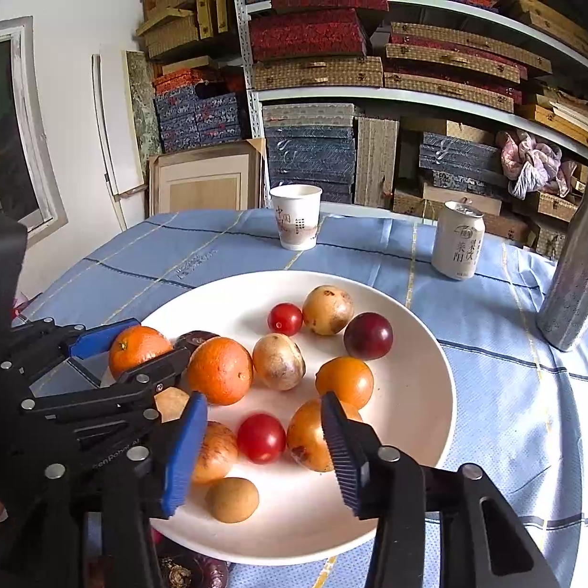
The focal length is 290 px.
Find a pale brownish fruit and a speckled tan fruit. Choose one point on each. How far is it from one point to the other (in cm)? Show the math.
Pale brownish fruit: at (277, 361), depth ≈ 19.1 cm
Speckled tan fruit: at (327, 309), depth ≈ 23.8 cm
Difference in the image plane ≈ 5.7 cm
Depth difference = 23.8 − 19.1 = 4.7 cm
Straight-line distance = √(difference in the image plane² + depth difference²) = √(5.7² + 4.7²) = 7.4 cm
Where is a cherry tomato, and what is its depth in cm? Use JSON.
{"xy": [260, 437], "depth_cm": 15.9}
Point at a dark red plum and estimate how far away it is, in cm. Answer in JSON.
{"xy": [367, 335], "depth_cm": 21.2}
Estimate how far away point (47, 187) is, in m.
0.954
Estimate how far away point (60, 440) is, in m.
0.086
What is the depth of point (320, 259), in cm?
38.5
